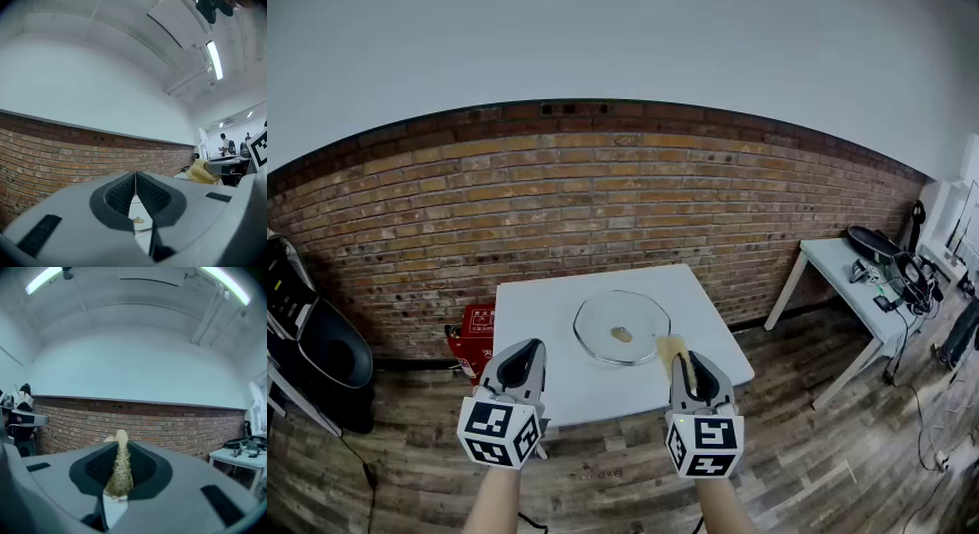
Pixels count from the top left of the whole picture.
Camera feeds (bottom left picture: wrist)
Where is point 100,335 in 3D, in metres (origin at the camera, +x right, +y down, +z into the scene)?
(-0.575, -1.207, 1.130)

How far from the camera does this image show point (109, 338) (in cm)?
110.5

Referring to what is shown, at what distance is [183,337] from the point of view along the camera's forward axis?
51.26 inches

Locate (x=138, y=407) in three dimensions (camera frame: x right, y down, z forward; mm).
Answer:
(60, 84, 938)

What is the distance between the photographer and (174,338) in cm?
124.5

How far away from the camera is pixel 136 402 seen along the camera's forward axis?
95.4cm

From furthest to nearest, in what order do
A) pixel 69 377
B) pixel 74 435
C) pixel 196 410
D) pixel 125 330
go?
pixel 125 330
pixel 196 410
pixel 69 377
pixel 74 435

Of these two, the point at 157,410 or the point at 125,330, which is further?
the point at 125,330

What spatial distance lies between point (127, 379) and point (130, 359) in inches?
12.73

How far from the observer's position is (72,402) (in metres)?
0.892

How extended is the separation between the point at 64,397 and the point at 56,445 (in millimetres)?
686

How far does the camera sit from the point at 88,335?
3.708 ft

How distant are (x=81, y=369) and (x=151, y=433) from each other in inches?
47.23

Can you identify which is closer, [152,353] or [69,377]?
[69,377]

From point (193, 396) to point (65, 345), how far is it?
2.339 m

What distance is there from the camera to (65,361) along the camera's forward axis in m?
0.922

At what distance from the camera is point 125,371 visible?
3.008 feet
